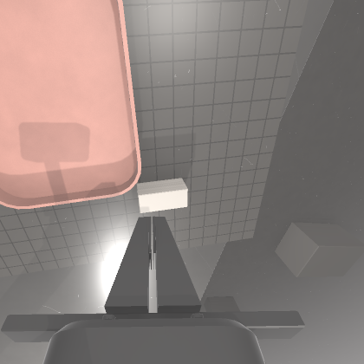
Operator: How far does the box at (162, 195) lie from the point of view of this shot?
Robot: 27.0 cm
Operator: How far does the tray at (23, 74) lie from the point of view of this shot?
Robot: 18.2 cm
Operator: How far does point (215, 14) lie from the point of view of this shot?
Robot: 21.3 cm
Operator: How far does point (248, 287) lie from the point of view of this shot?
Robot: 189.4 cm
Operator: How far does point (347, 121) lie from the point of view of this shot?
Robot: 126.8 cm
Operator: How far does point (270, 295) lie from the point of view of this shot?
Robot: 205.6 cm
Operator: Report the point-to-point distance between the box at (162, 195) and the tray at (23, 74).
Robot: 20.7 cm
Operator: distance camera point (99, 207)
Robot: 28.9 cm
